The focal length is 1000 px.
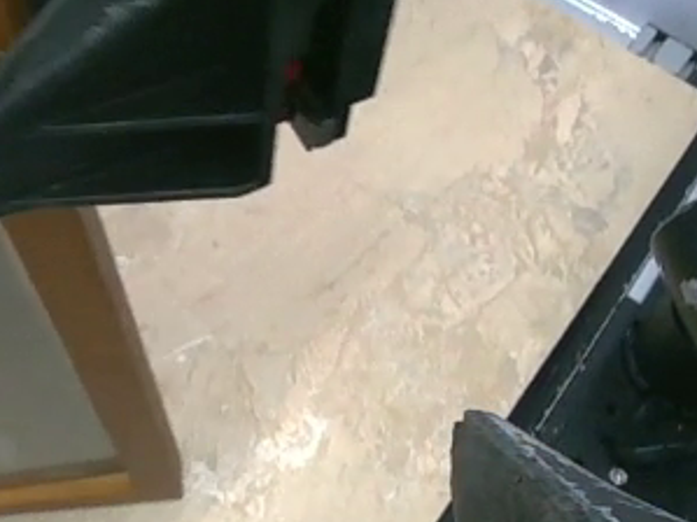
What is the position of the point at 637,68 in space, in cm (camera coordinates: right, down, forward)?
(19.9, -13.5, 73.6)

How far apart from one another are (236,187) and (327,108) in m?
0.03

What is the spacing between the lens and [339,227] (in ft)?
2.03

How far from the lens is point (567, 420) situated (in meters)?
0.58

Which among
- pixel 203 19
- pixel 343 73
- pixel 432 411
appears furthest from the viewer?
pixel 432 411

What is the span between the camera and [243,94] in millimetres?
202

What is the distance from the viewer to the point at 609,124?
2.305 feet

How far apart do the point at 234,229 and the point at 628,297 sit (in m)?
0.24

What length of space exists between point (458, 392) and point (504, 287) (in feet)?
0.26

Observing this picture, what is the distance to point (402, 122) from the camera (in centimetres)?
67.1

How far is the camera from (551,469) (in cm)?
11.9

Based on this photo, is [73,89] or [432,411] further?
[432,411]

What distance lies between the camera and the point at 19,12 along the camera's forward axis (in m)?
0.20

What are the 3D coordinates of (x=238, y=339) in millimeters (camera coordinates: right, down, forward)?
(-64, 44, 566)

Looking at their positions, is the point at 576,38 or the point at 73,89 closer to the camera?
the point at 73,89

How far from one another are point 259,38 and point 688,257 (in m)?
0.36

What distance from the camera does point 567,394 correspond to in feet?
1.93

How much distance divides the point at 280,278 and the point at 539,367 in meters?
0.16

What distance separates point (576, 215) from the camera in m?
0.66

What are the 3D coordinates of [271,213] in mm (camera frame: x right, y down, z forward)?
(-49, -29, 615)

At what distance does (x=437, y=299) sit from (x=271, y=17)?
43.2 centimetres

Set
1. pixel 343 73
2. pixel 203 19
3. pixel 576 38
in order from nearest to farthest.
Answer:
pixel 203 19 → pixel 343 73 → pixel 576 38

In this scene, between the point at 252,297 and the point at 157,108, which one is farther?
the point at 252,297
